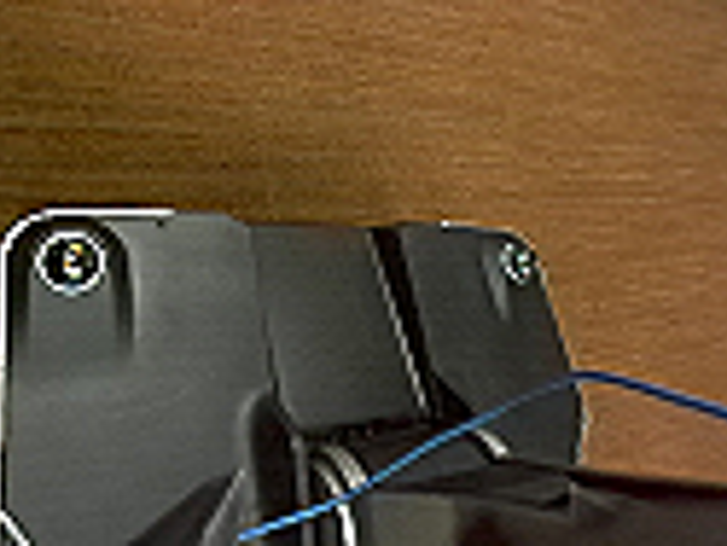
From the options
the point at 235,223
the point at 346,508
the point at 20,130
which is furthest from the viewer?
the point at 20,130

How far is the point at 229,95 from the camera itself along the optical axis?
0.868 metres

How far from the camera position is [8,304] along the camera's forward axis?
0.415 m

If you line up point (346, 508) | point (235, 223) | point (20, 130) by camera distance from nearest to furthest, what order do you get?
point (346, 508) → point (235, 223) → point (20, 130)

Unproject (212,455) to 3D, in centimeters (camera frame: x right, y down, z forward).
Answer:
(-13.3, 16.1, 45.4)

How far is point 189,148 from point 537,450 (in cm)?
65.4

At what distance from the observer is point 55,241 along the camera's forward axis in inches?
17.26

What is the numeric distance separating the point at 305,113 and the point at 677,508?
811 mm

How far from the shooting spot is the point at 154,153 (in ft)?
2.603

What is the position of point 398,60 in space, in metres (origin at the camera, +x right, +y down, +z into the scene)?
(0.065, -0.407, 1.020)

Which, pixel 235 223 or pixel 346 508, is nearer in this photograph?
pixel 346 508

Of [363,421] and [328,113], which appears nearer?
[363,421]

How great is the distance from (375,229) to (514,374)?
0.821ft

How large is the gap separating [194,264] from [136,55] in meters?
0.499

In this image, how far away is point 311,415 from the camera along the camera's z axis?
0.540 meters

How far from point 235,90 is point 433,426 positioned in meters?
0.641

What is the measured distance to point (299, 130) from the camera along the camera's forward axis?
90.8 cm

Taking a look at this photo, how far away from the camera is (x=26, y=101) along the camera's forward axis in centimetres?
72.8

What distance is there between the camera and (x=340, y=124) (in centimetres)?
94.5

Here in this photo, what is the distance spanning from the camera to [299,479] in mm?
449

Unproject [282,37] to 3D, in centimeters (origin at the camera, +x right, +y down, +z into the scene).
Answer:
(-14.5, -41.8, 92.8)

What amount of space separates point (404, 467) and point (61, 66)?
75.3 cm
